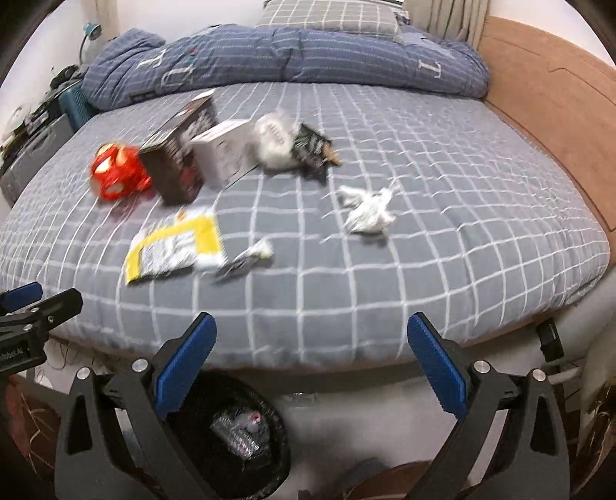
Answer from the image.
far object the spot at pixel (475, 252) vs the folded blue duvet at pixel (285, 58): The folded blue duvet at pixel (285, 58)
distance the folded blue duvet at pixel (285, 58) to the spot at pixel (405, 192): 691 mm
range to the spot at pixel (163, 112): 532 mm
